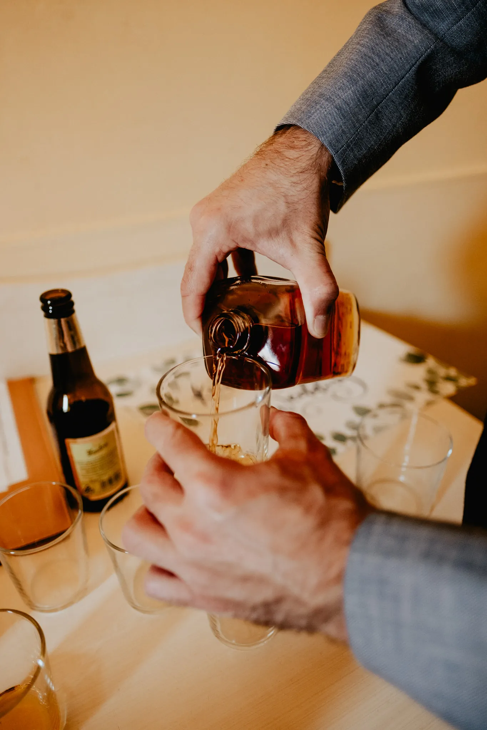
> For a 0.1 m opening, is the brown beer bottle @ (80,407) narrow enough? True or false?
true
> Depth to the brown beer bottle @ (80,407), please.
54.8 cm
